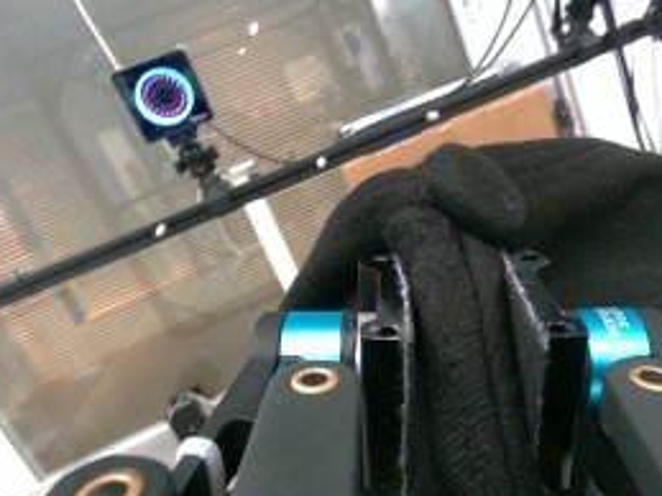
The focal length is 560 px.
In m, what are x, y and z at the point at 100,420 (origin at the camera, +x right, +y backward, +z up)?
(-1.060, -2.690, -0.806)

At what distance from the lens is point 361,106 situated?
8.162 feet

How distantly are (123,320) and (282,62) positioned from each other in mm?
1348

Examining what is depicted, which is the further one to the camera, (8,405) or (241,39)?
(8,405)

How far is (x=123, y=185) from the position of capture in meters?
2.403

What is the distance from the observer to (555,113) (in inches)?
74.62

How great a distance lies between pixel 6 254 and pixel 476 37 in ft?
6.982

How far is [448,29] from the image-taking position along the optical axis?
8.003 feet

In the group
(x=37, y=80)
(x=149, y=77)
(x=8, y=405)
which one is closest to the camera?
(x=149, y=77)

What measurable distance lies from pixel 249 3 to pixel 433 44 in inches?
31.54

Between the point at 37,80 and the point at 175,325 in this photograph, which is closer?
the point at 37,80

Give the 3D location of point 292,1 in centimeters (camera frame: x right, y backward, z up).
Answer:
(-15.3, -236.9, 103.1)

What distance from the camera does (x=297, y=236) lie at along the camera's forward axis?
2.613m

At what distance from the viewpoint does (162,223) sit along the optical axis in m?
1.116

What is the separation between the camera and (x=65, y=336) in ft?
8.510

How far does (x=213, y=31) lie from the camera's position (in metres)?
2.358

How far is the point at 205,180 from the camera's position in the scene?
42.54 inches

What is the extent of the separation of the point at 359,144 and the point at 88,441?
2.247 m

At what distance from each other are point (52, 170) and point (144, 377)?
99.8 cm

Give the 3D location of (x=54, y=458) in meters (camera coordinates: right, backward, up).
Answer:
(-1.270, -2.696, -0.981)

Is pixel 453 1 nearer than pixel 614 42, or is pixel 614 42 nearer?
pixel 614 42

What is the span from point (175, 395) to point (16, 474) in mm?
776

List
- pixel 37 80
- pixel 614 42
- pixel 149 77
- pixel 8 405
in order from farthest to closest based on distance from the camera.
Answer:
pixel 8 405 > pixel 37 80 > pixel 614 42 > pixel 149 77
